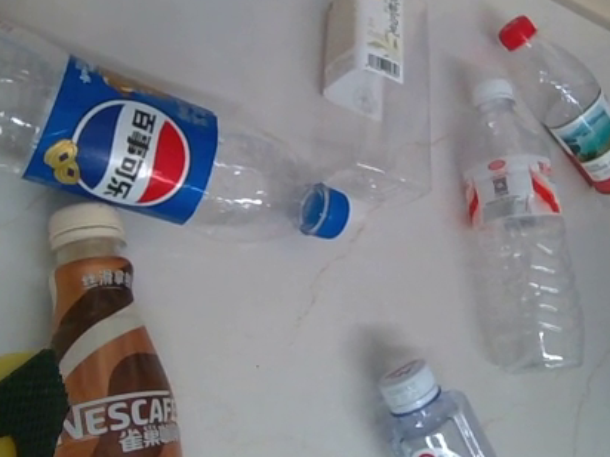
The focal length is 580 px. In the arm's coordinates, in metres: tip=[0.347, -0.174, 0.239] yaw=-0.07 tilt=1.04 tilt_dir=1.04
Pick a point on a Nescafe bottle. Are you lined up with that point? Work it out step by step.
Nescafe bottle: at (116, 388)
Spot straight below the gripper: (74, 410)
Offset right in the image ≈ 0.013 m
Offset up in the image ≈ 0.008 m
Image right, in the arm's axes = (cos(yaw), sin(yaw)) = (cos(-0.07), sin(-0.07)) = (0.998, -0.070)
Image up, in the arm's axes = (-sin(yaw), cos(yaw)) = (0.070, 0.998)
Move = offset right * image right + offset up * image up = 0.013 * (0.998, -0.070) + 0.008 * (0.070, 0.998) = (0.014, 0.007) m
New position = tip + move = (0.347, -0.174) + (0.014, 0.007) = (0.361, -0.167) m
Length of the move = sqrt(0.014^2 + 0.007^2) = 0.016 m
Lined up (within 0.02 m)? 0.016 < 0.02, so yes
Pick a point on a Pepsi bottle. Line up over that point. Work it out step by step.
Pepsi bottle: at (131, 142)
Spot straight below the gripper: (74, 410)
Offset right in the image ≈ 0.004 m
Offset up in the image ≈ 0.112 m
Image right, in the arm's axes = (cos(yaw), sin(yaw)) = (cos(-0.07), sin(-0.07)) = (0.998, -0.070)
Image up, in the arm's axes = (-sin(yaw), cos(yaw)) = (0.070, 0.998)
Move = offset right * image right + offset up * image up = 0.004 * (0.998, -0.070) + 0.112 * (0.070, 0.998) = (0.012, 0.111) m
New position = tip + move = (0.347, -0.174) + (0.012, 0.111) = (0.359, -0.063) m
Length of the move = sqrt(0.012^2 + 0.111^2) = 0.112 m
Lined up before the move (within 0.02 m)? 0.112 >= 0.02, so no
